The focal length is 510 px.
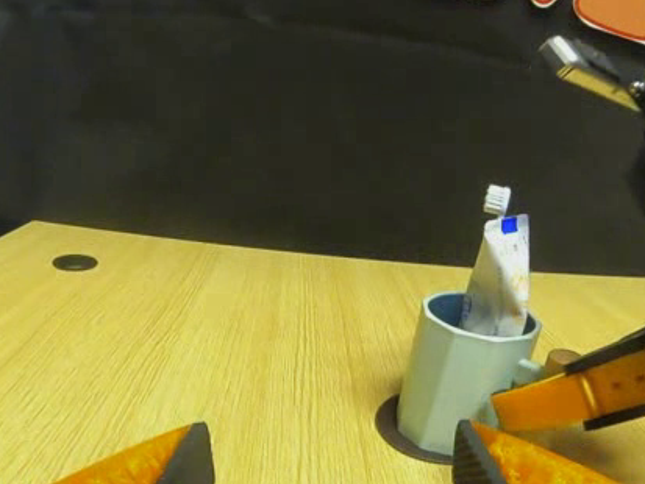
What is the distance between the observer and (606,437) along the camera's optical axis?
32.5cm

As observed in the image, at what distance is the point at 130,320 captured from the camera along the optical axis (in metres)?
0.443

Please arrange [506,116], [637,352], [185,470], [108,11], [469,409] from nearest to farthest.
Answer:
[185,470] → [637,352] → [469,409] → [108,11] → [506,116]

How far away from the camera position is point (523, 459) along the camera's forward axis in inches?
4.49

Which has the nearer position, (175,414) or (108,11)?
(175,414)

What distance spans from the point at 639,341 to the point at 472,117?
0.466m

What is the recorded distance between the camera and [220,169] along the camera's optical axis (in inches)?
24.49

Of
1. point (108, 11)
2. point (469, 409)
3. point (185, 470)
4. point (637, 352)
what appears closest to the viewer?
point (185, 470)

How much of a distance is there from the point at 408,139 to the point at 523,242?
36.7 cm

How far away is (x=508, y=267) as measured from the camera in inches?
10.71

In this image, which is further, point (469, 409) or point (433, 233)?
point (433, 233)

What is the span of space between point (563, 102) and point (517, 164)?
0.388 feet

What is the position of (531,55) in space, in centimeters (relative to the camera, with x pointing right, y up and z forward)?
(26.9, 26.9, 55.2)

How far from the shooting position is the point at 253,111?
0.584 meters

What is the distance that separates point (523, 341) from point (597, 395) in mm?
66

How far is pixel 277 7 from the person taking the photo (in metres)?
0.516

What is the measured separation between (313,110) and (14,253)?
434 millimetres

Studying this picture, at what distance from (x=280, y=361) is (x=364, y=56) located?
403 millimetres

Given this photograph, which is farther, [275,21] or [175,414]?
[275,21]

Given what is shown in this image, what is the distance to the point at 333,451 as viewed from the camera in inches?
11.92

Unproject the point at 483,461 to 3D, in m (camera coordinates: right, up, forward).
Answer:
(0.043, -0.069, 0.118)

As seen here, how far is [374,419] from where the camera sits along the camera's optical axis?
34.5cm

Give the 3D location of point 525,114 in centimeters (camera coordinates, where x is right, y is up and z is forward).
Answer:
(26.9, 18.8, 59.5)
